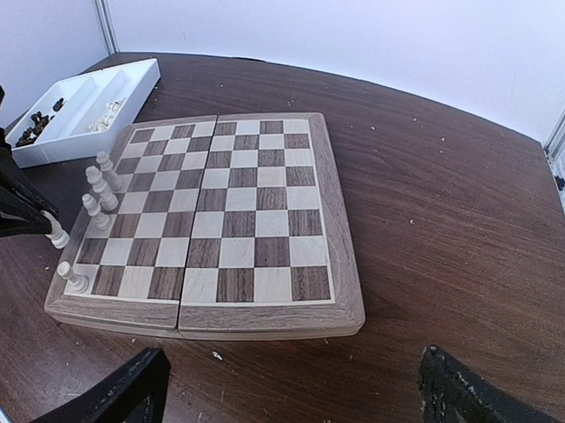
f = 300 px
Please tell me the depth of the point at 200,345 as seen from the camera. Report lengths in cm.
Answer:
~22.0 cm
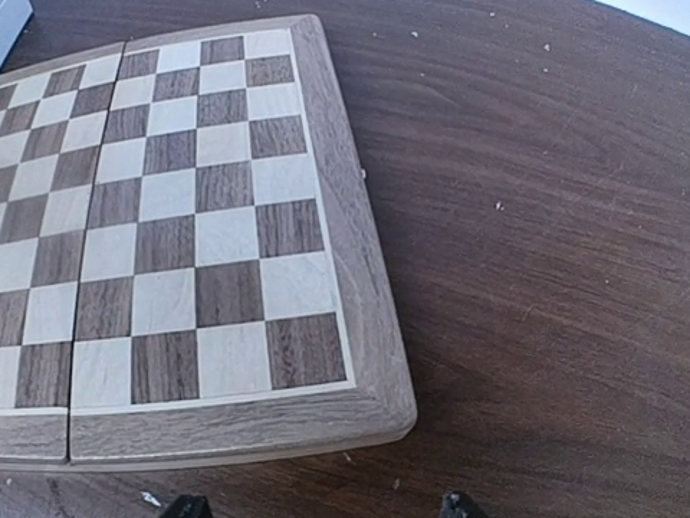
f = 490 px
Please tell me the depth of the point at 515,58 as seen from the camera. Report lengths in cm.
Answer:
~34.6 cm
